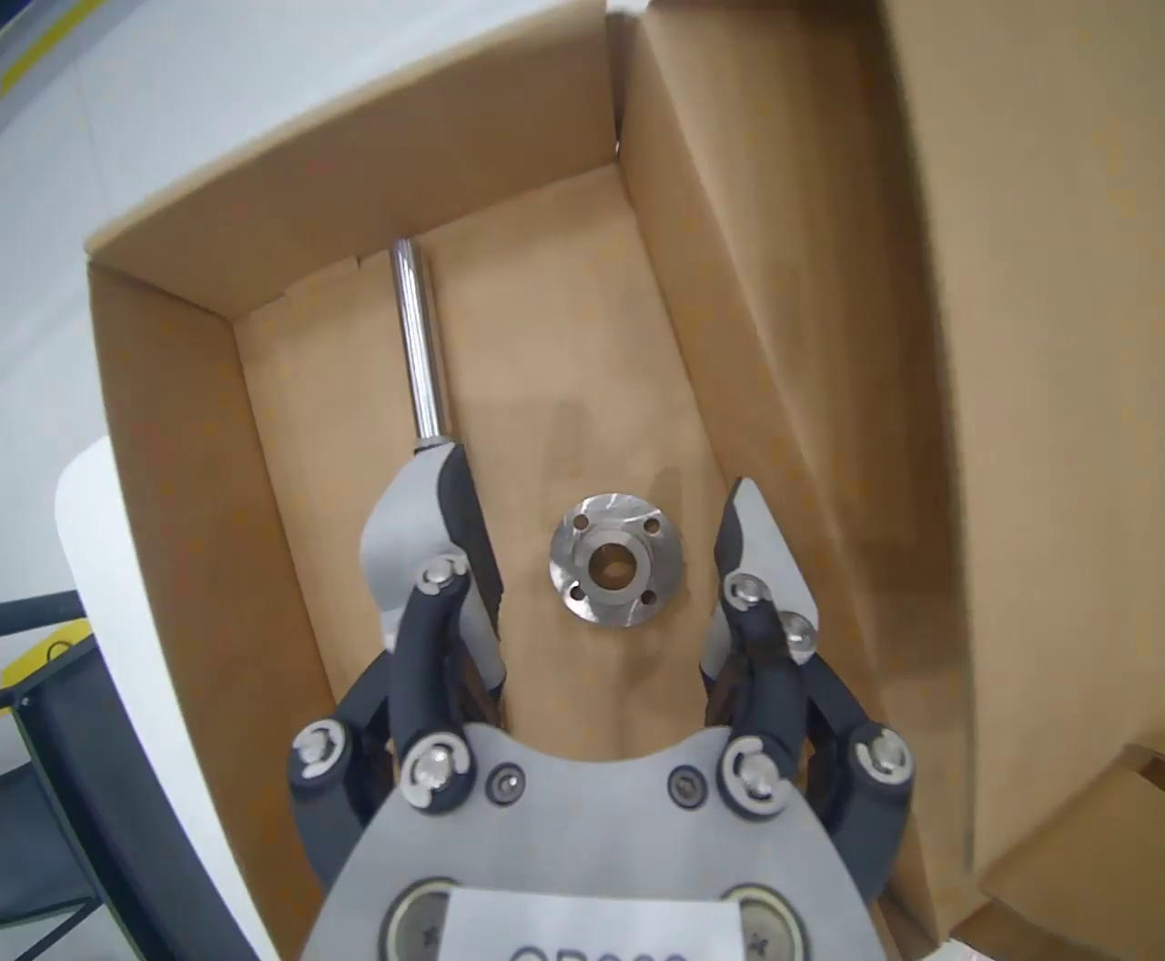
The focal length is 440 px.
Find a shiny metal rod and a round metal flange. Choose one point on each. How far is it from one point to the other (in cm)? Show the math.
Shiny metal rod: pixel (416, 340), depth ≈ 18.0 cm
Round metal flange: pixel (617, 573), depth ≈ 18.4 cm
Difference in the image plane ≈ 12.9 cm
Depth difference = 18.4 - 18.0 = 0.4 cm
Straight-line distance = √(difference in the image plane² + depth difference²) = √(12.9² + 0.4²) = 12.9 cm
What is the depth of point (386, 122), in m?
0.134
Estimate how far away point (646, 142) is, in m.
0.145
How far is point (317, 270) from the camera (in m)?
0.190
